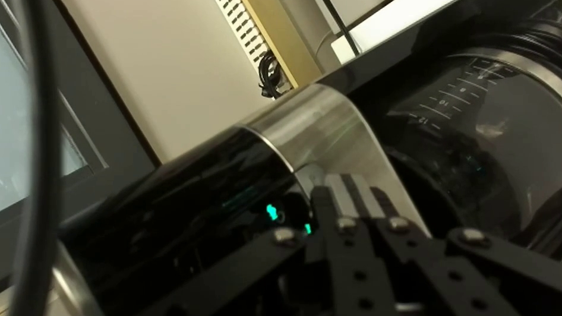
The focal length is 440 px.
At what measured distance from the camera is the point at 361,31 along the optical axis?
19.58 inches

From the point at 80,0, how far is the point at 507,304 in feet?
2.093

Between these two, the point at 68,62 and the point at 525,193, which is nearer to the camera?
the point at 525,193

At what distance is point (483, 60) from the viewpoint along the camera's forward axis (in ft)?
0.932

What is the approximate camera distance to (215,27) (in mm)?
677

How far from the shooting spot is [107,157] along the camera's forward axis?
55.9cm

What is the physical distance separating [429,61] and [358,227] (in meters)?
0.215

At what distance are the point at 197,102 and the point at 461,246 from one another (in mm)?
558

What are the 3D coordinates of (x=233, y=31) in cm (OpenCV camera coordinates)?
(-7.3, -19.5, 66.7)

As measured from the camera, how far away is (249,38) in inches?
25.32

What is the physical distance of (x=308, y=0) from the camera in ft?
2.177

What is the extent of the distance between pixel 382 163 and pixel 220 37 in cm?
54.3

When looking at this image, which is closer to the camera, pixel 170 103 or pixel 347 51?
pixel 347 51

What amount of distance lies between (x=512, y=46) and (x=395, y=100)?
8.7 centimetres

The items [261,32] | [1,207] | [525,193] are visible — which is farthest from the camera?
[261,32]

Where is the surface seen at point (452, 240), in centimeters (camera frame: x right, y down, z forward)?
(4.8, 2.3, 12.4)

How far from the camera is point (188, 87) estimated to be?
2.093ft

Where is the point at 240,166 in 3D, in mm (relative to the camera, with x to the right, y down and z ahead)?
(-16, 3, 173)

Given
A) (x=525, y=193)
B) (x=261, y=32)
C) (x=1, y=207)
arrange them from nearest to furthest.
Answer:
(x=525, y=193) < (x=1, y=207) < (x=261, y=32)

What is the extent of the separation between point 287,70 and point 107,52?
0.248m

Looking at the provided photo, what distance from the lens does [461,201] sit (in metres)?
0.230

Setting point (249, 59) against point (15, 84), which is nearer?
point (15, 84)

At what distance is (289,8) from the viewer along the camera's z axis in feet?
2.119
